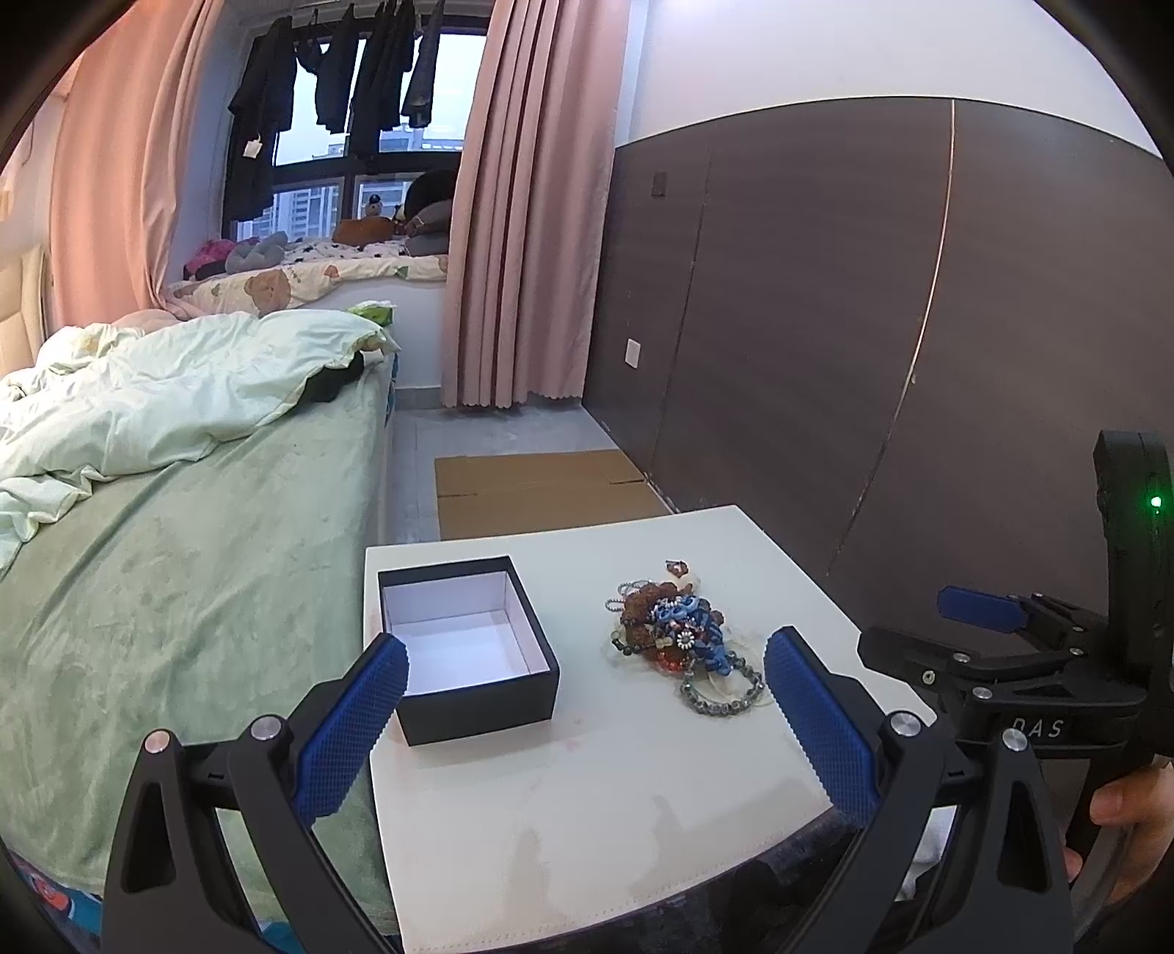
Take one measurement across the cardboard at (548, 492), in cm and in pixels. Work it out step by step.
Actual span ≈ 69.5 cm
Opposite edges: (437, 499), (649, 486)
Span in pixels = sqrt((649 - 437)^2 + (499 - 486)^2) = 212 px
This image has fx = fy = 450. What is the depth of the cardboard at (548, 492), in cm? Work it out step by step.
Distance from the camera = focal length * actual span / span in pixels = 450 * 69.5 / 212 = 147.5 cm
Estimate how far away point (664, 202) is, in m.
1.242
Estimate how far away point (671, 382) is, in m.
1.358
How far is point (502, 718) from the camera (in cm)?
27.6
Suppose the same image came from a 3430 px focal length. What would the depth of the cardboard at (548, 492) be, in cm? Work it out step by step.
Distance from the camera = focal length * actual span / span in pixels = 3430 * 69.5 / 212 = 1124.5 cm
